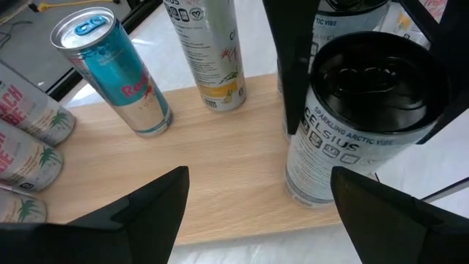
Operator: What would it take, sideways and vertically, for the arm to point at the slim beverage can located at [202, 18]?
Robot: left 3.7 centimetres, up 7.8 centimetres
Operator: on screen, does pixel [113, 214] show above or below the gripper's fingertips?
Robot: below
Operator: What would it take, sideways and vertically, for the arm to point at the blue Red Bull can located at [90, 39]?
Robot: left 12.3 centimetres, up 6.3 centimetres
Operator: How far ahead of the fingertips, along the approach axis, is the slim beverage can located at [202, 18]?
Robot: 10.8 centimetres
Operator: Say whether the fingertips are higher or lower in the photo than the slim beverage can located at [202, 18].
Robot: lower
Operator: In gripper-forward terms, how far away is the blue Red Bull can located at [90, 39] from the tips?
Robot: 9.9 centimetres
